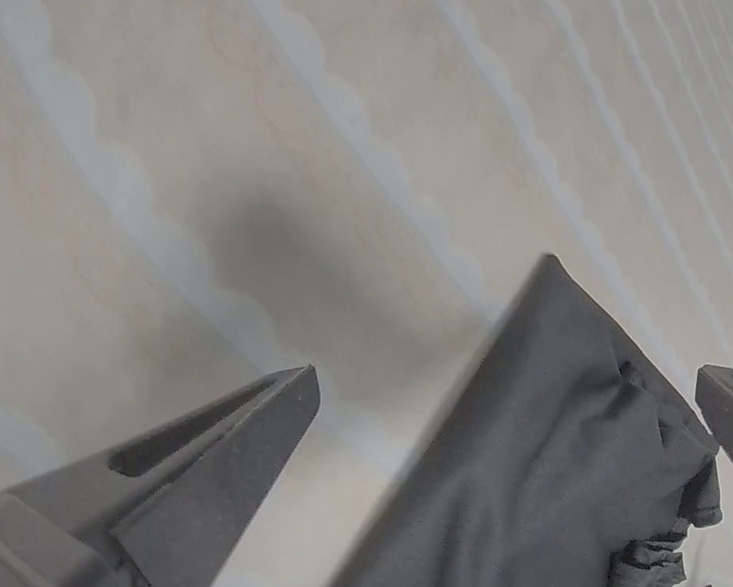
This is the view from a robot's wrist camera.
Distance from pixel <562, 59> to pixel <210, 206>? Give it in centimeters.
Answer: 20.1 cm
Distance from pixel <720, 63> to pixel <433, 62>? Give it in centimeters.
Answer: 45.2 cm
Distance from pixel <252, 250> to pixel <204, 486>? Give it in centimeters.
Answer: 8.3 cm
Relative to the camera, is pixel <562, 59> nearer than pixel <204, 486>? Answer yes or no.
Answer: No
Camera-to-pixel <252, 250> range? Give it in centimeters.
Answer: 13.9 cm
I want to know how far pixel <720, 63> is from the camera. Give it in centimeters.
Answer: 31.0 cm
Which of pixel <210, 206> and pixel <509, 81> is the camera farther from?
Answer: Pixel <509, 81>
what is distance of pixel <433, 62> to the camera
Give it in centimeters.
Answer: 15.7 cm
